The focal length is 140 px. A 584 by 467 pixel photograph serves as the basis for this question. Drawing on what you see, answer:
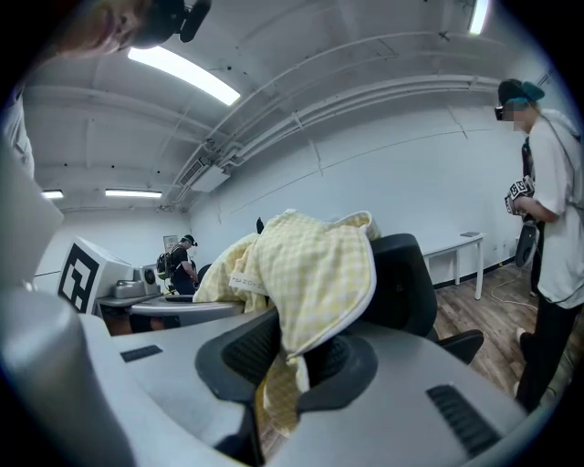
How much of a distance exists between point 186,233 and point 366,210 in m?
4.769

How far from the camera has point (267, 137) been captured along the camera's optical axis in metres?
1.749

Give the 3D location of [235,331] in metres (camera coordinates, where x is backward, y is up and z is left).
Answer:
(-0.072, -0.058, 0.035)

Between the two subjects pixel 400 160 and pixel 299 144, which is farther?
pixel 299 144

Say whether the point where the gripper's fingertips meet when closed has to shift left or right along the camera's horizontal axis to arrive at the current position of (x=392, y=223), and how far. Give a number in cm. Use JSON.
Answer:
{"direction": "right", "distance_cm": 129.7}

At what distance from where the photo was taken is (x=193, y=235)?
383.3 centimetres

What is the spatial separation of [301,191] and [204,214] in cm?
290.6

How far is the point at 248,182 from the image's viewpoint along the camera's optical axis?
2591 millimetres

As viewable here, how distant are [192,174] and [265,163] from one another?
1.397 metres

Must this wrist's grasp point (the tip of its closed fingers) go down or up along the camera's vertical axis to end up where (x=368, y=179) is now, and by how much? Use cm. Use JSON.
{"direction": "up", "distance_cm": 84.9}

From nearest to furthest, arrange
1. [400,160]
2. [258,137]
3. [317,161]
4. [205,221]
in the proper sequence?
[400,160], [258,137], [317,161], [205,221]

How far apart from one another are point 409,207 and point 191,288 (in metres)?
3.302

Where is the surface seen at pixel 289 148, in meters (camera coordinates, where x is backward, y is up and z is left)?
(-2.120, 1.555, 0.051)

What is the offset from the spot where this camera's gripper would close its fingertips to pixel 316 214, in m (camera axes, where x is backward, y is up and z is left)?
(-1.910, 0.404, -0.358)

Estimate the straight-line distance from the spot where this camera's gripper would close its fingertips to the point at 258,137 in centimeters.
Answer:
220.8

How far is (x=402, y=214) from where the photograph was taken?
146.7 centimetres

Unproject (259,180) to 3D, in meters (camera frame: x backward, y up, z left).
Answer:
(-2.464, 1.110, 0.630)

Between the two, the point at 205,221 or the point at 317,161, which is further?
the point at 205,221

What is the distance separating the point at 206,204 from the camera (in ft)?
10.964

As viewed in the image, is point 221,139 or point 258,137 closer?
point 258,137

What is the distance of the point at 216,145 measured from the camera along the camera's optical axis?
2.076m

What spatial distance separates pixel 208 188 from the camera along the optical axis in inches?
105.78

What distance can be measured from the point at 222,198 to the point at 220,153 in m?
1.136

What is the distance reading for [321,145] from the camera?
1.872m

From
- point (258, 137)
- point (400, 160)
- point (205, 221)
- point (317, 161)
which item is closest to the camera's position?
point (400, 160)

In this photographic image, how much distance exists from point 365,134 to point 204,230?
13.709ft

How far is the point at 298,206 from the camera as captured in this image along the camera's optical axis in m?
2.136
